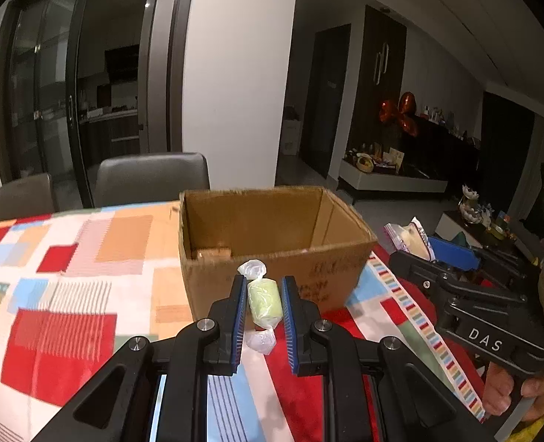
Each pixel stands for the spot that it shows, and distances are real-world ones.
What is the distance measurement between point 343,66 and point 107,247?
289.4 cm

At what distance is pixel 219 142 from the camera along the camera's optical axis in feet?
4.160

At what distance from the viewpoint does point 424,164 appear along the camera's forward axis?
2.690 m

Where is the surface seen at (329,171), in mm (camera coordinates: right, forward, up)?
(743, 2854, 646)

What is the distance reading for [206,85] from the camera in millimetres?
1056

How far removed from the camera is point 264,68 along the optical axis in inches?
42.86

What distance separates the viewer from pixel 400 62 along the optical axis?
6.170 ft

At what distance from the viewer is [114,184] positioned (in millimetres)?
566

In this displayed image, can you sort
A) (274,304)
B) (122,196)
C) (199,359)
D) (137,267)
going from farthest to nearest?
(122,196) > (137,267) > (274,304) > (199,359)

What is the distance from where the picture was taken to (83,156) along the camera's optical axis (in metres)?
1.086

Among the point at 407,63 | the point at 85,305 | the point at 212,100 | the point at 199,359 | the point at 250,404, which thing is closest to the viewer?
the point at 199,359

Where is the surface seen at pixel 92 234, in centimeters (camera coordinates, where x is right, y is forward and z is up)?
(-42.8, 41.9, -3.1)

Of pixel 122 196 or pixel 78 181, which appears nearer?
pixel 122 196

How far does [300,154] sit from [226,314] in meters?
3.712

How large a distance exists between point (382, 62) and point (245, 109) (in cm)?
184.8

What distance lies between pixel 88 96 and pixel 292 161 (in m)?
3.520

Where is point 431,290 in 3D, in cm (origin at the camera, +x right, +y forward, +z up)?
(9.8, 10.9, -4.1)

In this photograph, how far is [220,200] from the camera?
1.078ft

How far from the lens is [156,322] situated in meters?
0.284

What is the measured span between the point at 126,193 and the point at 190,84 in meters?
0.795

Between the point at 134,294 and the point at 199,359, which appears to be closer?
the point at 199,359

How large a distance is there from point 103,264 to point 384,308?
54.0 centimetres

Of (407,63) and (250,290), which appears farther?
(407,63)
